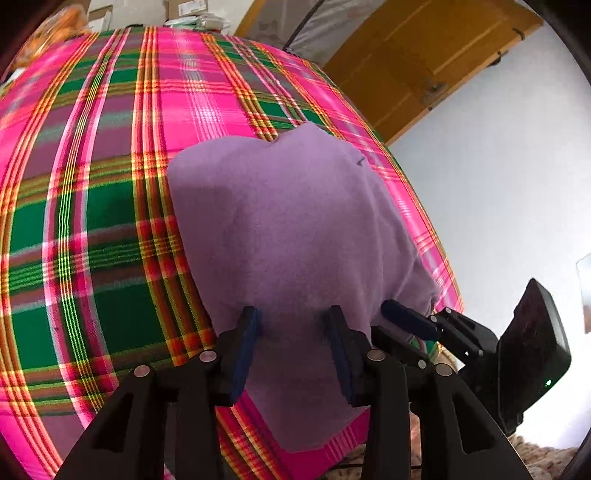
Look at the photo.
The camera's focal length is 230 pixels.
- Estimate how far from the lens the point at 213,239 is. Use m. Answer in JSON.
- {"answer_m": 0.124}
- Taking depth into account, what's the distance between the point at 440,338 and the point at 140,274 (m)? Answer in JSON.
- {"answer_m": 0.232}
- Give me the direct distance from the point at 213,239 to the point at 181,283. Use m. Answer in JSON.
- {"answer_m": 0.035}
